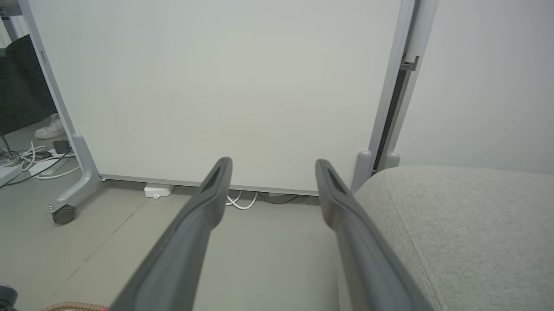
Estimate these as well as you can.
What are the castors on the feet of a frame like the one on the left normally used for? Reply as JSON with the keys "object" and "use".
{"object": "castor", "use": "rolling the frame across the floor"}
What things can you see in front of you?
I can see a white board on a wheeled frame, a light grey upholstered seat, some cables on the floor and my two gripper fingers.
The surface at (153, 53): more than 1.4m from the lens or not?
No.
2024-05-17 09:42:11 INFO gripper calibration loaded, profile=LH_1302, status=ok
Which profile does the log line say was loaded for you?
LH_1302
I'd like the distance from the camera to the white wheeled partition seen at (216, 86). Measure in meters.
0.594m.
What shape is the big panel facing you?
The big panel is a flat rectangle.
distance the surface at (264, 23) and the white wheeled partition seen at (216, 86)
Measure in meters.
0.206m.
